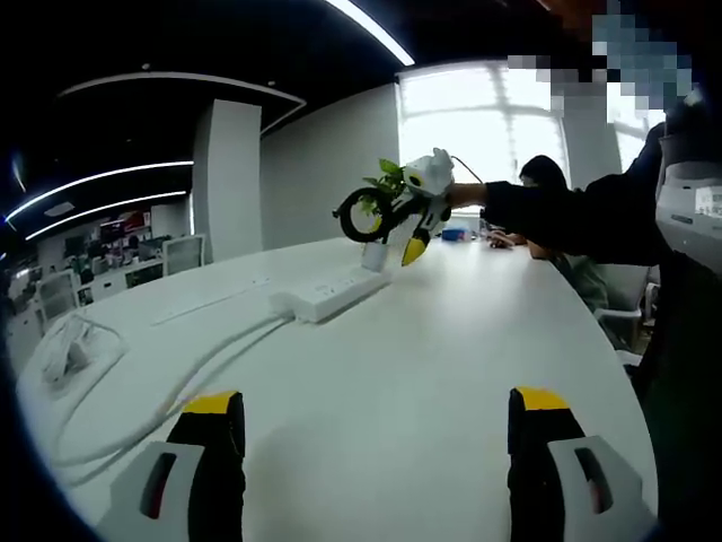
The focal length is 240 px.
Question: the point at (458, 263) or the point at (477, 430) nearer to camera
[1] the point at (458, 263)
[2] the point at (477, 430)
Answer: [2]

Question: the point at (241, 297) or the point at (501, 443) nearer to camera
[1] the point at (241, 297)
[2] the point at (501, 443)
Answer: [2]

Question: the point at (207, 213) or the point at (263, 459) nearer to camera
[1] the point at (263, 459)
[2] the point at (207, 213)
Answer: [1]

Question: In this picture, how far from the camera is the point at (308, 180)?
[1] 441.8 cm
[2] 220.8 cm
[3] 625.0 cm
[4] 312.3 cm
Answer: [4]

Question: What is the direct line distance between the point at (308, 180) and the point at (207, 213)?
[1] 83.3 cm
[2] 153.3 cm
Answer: [2]

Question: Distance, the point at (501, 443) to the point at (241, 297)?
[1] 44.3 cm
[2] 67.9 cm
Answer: [1]

